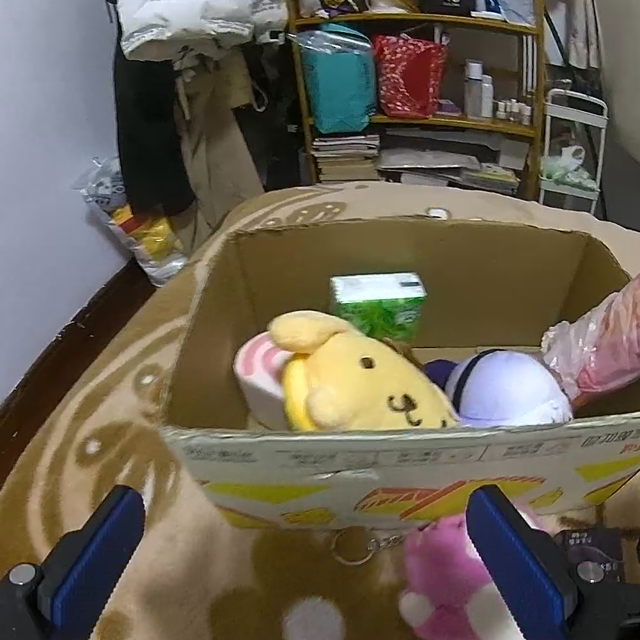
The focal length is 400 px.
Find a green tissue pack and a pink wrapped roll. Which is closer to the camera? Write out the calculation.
Green tissue pack: at (379, 302), depth ~ 21.9 cm
Pink wrapped roll: at (625, 337), depth ~ 14.8 cm
Comparison: 14.8 < 21.9
Closer: pink wrapped roll
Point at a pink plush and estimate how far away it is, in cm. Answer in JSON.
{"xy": [465, 599], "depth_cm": 14.8}
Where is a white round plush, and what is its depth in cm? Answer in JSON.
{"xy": [510, 388], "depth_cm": 17.5}
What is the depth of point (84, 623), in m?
0.062
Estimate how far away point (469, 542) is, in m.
0.156
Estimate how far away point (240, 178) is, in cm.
102.6
